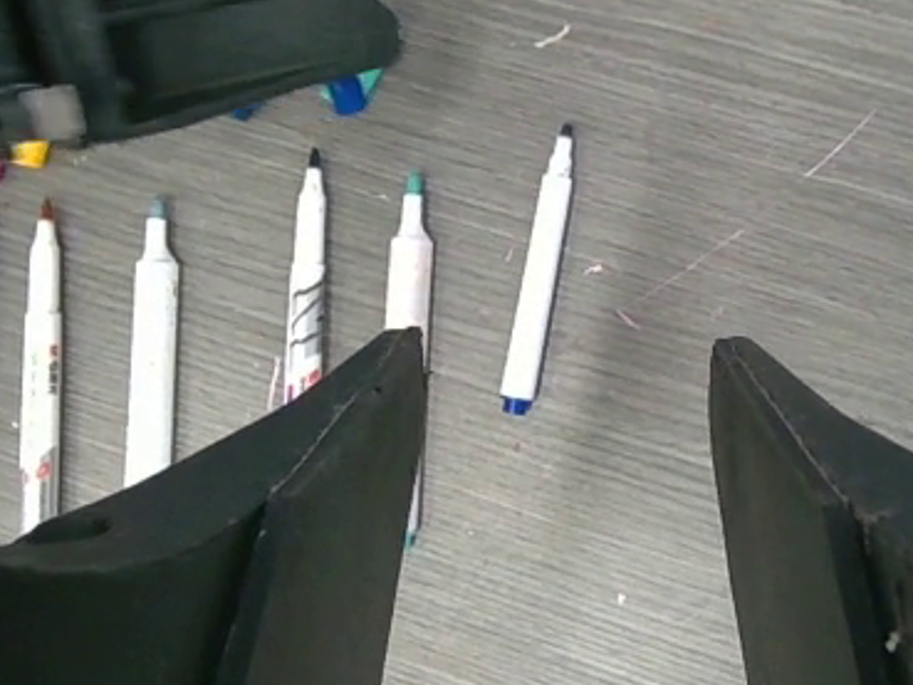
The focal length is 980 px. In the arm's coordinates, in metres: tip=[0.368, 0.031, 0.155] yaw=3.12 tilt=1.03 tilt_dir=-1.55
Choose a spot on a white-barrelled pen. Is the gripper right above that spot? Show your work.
White-barrelled pen: pixel (528, 340)
Going straight down, the gripper lands at: (604, 370)
Gap right in the picture ≈ -0.022 m
Gap up in the picture ≈ 0.009 m
Picture right, in the arm's axes = (cos(yaw), sin(yaw)) = (cos(3.12), sin(3.12)) = (-1.000, 0.022)
Picture up, in the arm's axes = (-sin(yaw), cos(yaw)) = (-0.022, -1.000)
Move = gap right × picture right + gap up × picture up = -0.022 × (-1.000, 0.022) + 0.009 × (-0.022, -1.000) = (0.022, -0.009) m
Goal = tip + move = (0.368, 0.031) + (0.022, -0.009) = (0.390, 0.022) m
Length of the move = √(0.022² + (-0.009)²) = 0.024 m
Lined up (within 0.02 m)? 0.024 ≥ 0.02, so no
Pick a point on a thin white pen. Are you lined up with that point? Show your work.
Thin white pen: pixel (154, 337)
Going straight down, the gripper lands at: (604, 370)
Gap right in the picture ≈ -0.136 m
Gap up in the picture ≈ 0.010 m
Picture right, in the arm's axes = (cos(yaw), sin(yaw)) = (cos(3.12), sin(3.12)) = (-1.000, 0.022)
Picture up, in the arm's axes = (-sin(yaw), cos(yaw)) = (-0.022, -1.000)
Move = gap right × picture right + gap up × picture up = -0.136 × (-1.000, 0.022) + 0.010 × (-0.022, -1.000) = (0.136, -0.013) m
Goal = tip + move = (0.368, 0.031) + (0.136, -0.013) = (0.504, 0.018) m
Length of the move = √(0.136² + (-0.013)²) = 0.137 m
Lined up (within 0.02 m)? 0.137 ≥ 0.02, so no
